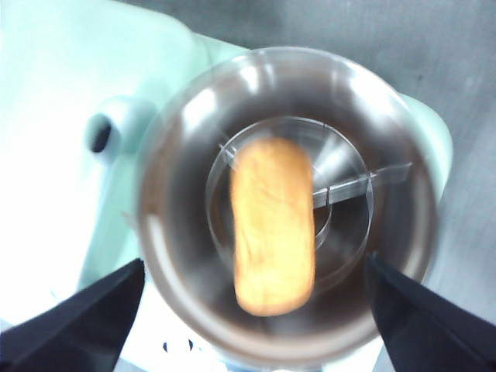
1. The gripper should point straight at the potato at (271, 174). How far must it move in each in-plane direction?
Right 0.008 m and up 0.011 m.
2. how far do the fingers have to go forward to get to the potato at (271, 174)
Around 0.067 m.
